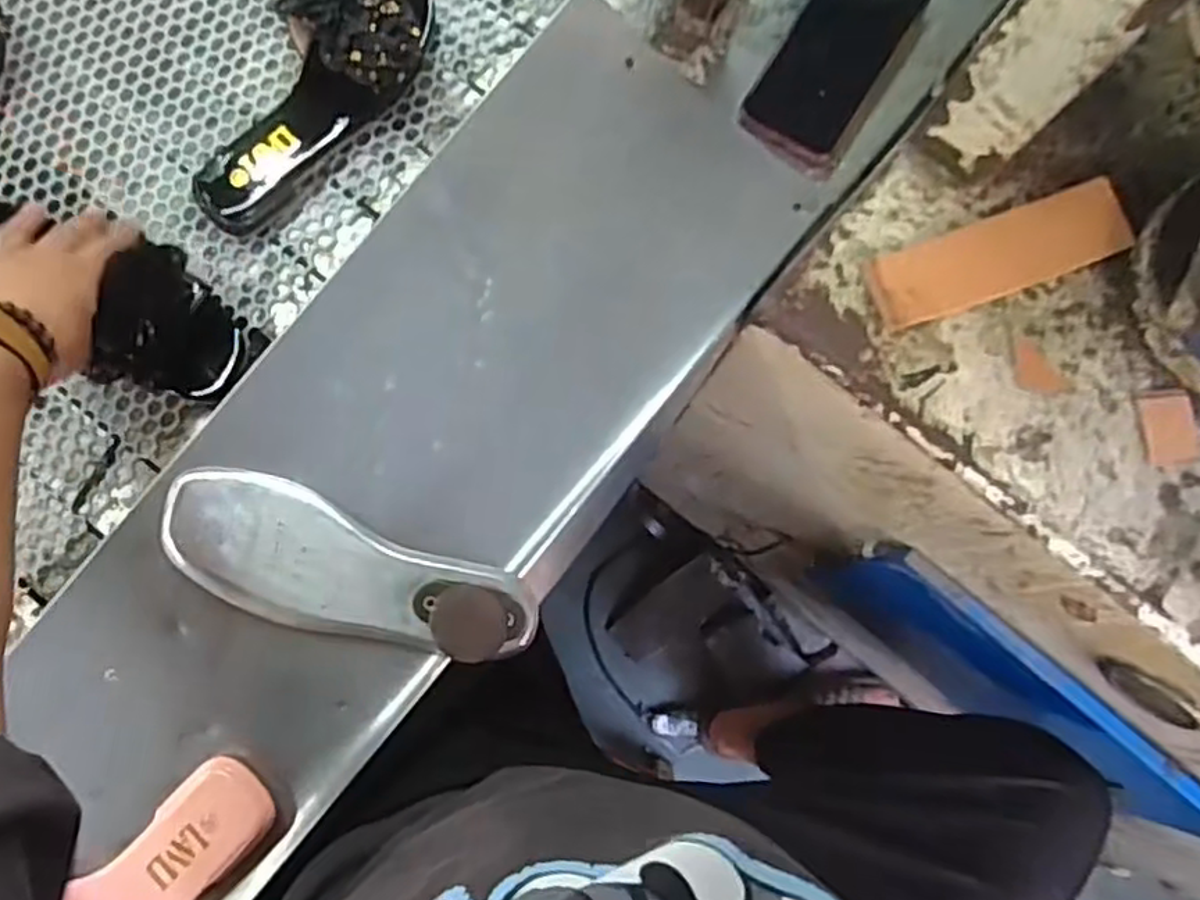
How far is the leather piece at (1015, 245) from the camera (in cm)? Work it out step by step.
Edges: (873, 303), (1125, 214)
True size ≈ 19.0 cm
Size in the image = √((1125 - 873)² + (303 - 214)²) = 267 px
Focal length ≈ 840 px
Distance from the camera = focal length × true size / size in the image = 840 × 19.0 / 267 = 59.8 cm
